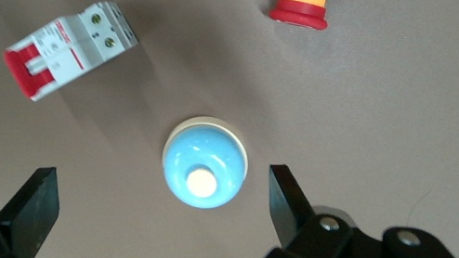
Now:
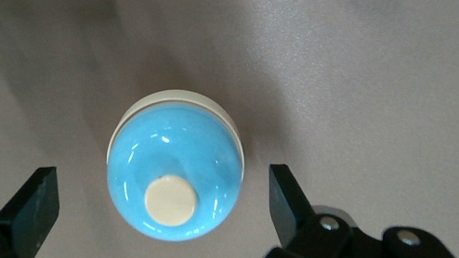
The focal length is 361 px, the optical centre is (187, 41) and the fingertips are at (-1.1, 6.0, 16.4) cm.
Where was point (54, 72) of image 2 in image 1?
[123, 115]
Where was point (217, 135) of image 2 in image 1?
[226, 143]
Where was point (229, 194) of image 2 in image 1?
[237, 177]
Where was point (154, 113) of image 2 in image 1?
[187, 133]
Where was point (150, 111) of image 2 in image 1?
[185, 132]
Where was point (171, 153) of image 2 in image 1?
[199, 156]
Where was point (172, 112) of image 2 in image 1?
[198, 132]
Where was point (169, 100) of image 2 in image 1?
[195, 124]
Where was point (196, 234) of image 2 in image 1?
[221, 202]
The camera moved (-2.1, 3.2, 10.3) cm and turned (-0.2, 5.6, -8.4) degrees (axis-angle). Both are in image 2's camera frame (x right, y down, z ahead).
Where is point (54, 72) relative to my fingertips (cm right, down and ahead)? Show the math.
Same point in image 1: (123, 115)
Lens distortion: small
Without the rotation = (123, 115) rotated by (0.2, -5.6, 8.4) degrees = (76, 102)
Shift in y = 102 - 72 = 30 px
Pixels from centre = 102 - 41 = 61 px
Depth = (focal length × move down - pixels from centre × move ahead) / shift = (361 × 3.2 - 61 × 10.3) / 30 = (1155.2 - 628.3) / 30 = 526.9 / 30 = 17.6 cm
Right of the camera = (x - centre x) × depth / focal length = (54 - 187) × 17.6 / 361 = -6.5 cm
Down from the camera = (y - centre y) × depth / focal length = (72 - 41) × 17.6 / 361 = 1.5 cm
Offset = (right, down, depth) - fingertips = (-6.5, 1.5, 17.6) - (-1.1, 6.0, 16.4) = (-5.4, -4.5, 1.2) cm
Would closing now pinch that exact spot? no
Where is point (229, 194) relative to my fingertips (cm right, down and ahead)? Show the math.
Same point in image 1: (237, 177)
Lens distortion: small
Without the rotation = (237, 177) rotated by (0.2, -5.6, 8.4) degrees = (181, 178)
Shift in x = 181 - 229 = -48 px
Pixels from centre = 181 - 187 = -6 px
Depth = (focal length × move right - pixels from centre × move ahead) / shift = (361 × (-2.1) - (-6) × 10.3) / (-48) = (-758.1 - (-61.8)) / (-48) = -696.3 / (-48) = 14.5 cm
Right of the camera = (x - centre x) × depth / focal length = (229 - 187) × 14.5 / 361 = 1.7 cm
Down from the camera = (y - centre y) × depth / focal length = (194 - 41) × 14.5 / 361 = 6.1 cm
Offset = (right, down, depth) - fingertips = (1.7, 6.1, 14.5) - (-1.1, 6.0, 16.4) = (2.8, 0.1, -1.9) cm
Would closing now pinch that exact spot? maybe
